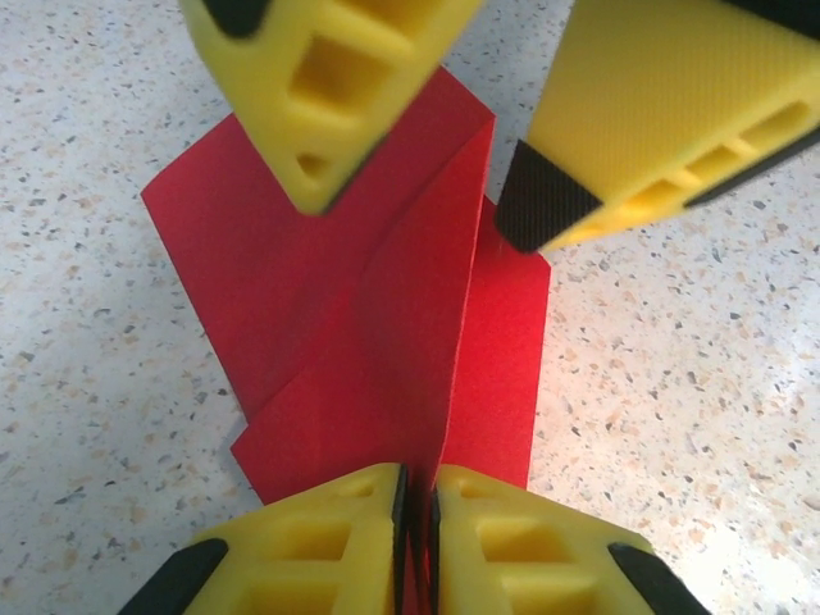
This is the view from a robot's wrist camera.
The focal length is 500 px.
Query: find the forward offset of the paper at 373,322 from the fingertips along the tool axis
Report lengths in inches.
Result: Approximately 1.9 inches.
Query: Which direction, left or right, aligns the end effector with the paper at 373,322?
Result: Left.
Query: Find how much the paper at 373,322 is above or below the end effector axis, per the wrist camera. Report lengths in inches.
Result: Up 0.4 inches.
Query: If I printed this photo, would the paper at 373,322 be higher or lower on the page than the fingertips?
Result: Higher.
